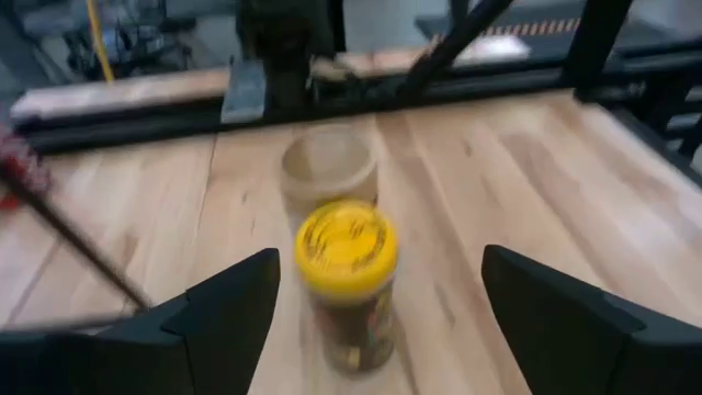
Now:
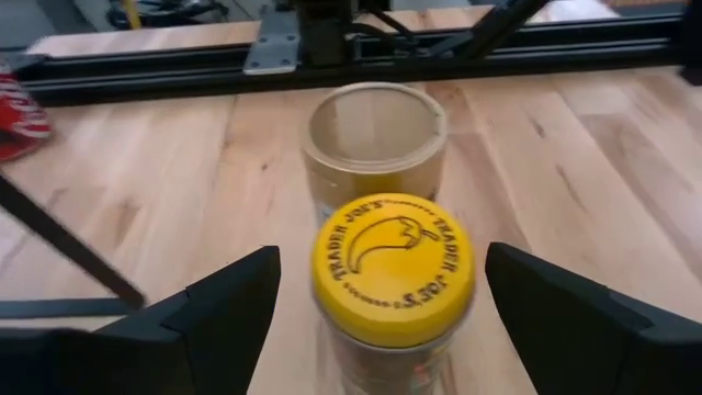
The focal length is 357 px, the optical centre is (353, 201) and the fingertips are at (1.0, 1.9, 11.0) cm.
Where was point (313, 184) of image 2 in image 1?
[287, 204]
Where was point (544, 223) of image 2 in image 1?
[472, 222]
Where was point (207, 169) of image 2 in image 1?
[196, 201]
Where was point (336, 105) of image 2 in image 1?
[299, 147]
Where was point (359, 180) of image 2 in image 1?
[318, 197]
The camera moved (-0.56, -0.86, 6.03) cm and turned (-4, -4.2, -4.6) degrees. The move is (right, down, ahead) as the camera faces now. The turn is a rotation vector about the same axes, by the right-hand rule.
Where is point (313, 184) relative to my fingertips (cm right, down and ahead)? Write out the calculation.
Match in image 1: (287, 204)
Lens distortion: small
Without the rotation = (287, 204) rotated by (4, 4.2, 4.6) degrees = (315, 175)
Disparity in y = 175 - 184 = -9 px, too small to triangulate
Estimated depth ≈ 13.9 cm
Right of the camera = (x - centre x) · depth / focal length = (313 - 353) · 13.9 / 357 = -1.6 cm
Down from the camera = (y - centre y) · depth / focal length = (184 - 201) · 13.9 / 357 = -0.7 cm
From the fingertips = (right, down, depth) - fingertips = (-1.6, -0.7, 13.9) - (1.0, 1.9, 11.0) = (-2.6, -2.6, 2.9) cm
Between the fingers? no
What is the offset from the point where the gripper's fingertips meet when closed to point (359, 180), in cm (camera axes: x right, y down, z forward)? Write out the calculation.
Match in image 1: (318, 197)
Lens distortion: small, but the parallax is too slight for a reliable depth
Estimated depth ≈ 12.3 cm
Right of the camera = (x - centre x) · depth / focal length = (359 - 353) · 12.3 / 357 = 0.2 cm
Down from the camera = (y - centre y) · depth / focal length = (180 - 201) · 12.3 / 357 = -0.7 cm
From the fingertips = (right, down, depth) - fingertips = (0.2, -0.7, 12.3) - (1.0, 1.9, 11.0) = (-0.8, -2.6, 1.3) cm
Between the fingers? no
